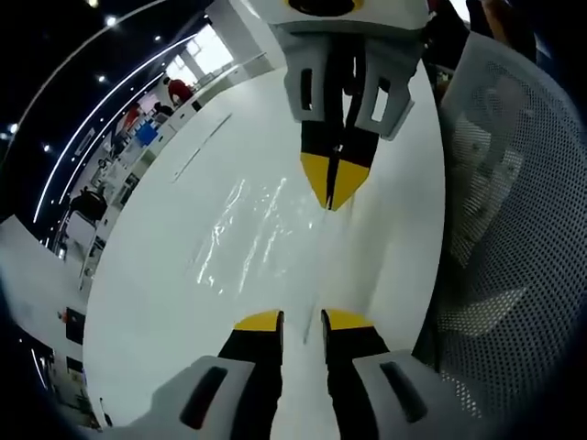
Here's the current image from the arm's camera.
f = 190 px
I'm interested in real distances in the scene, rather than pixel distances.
Give me the direct distance from point (386, 224) to point (443, 118). Use a full sentence.
In the real scene, point (386, 224) and point (443, 118) are separated by 215 millimeters, point to point.
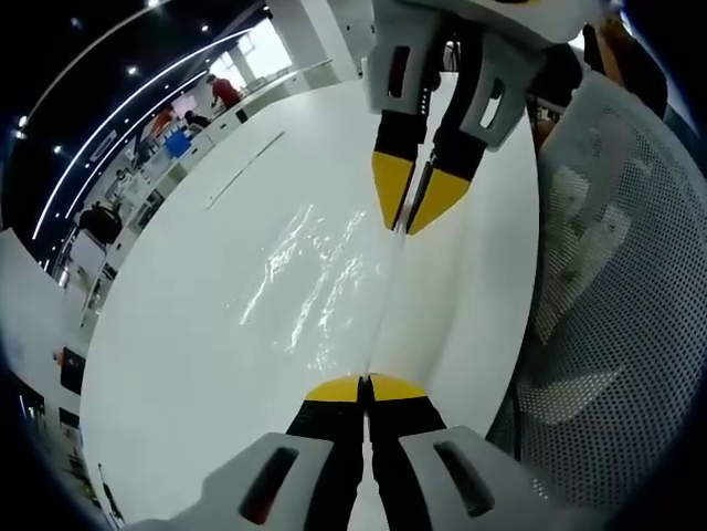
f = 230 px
Give me the direct distance from point (518, 283) to point (454, 229). Use a full sentence.
In the real scene, point (518, 283) and point (454, 229) are separated by 81 millimeters, point to point.
